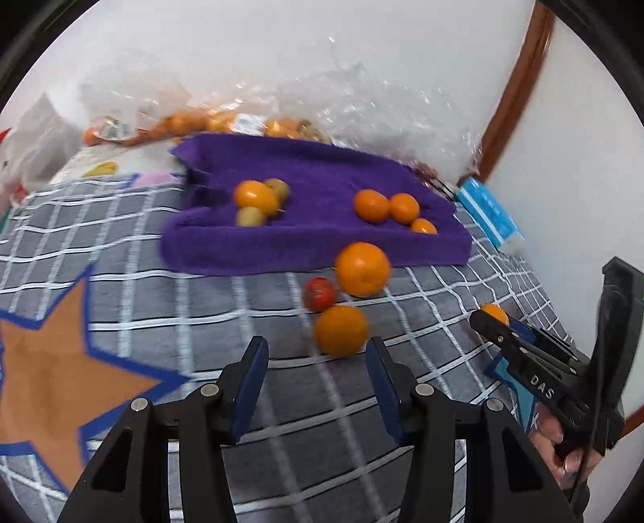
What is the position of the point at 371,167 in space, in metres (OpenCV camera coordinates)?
(0.088, -0.184, 0.369)

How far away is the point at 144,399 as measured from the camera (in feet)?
0.21

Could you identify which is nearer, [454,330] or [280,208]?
[454,330]

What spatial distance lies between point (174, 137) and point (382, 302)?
0.39m

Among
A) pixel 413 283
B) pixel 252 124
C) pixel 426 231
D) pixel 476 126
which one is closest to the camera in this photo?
pixel 413 283

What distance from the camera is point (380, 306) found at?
200 millimetres

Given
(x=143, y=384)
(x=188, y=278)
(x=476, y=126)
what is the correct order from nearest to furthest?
(x=143, y=384) < (x=188, y=278) < (x=476, y=126)

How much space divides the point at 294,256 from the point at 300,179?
0.16 metres

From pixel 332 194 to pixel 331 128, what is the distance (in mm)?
178

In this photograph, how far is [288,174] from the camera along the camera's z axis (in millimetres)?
293

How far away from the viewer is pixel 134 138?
252 millimetres

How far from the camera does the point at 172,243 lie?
140 millimetres

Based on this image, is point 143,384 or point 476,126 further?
point 476,126

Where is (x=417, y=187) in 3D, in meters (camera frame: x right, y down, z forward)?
(0.154, -0.141, 0.340)

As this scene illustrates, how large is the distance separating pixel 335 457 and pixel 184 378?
0.307 ft

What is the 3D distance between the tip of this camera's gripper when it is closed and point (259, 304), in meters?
0.05

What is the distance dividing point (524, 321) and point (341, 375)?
292 mm

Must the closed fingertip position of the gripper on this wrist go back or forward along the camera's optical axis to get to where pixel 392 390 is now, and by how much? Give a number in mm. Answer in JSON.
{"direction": "back", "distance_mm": 54}

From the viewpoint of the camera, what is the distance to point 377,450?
11.7 centimetres

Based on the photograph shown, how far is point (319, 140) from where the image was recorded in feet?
1.21

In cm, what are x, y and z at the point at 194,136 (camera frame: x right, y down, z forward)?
(-15.1, -17.5, 23.9)

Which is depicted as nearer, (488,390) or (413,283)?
(488,390)

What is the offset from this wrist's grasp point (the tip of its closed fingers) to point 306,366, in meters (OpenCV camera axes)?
(-0.006, 0.018, 0.014)

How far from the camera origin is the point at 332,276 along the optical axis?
202 millimetres

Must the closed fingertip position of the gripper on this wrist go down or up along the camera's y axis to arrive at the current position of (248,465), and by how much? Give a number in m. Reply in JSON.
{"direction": "down", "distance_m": 0.058}

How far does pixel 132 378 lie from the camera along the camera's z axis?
0.335ft

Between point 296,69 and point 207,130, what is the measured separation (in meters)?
0.19
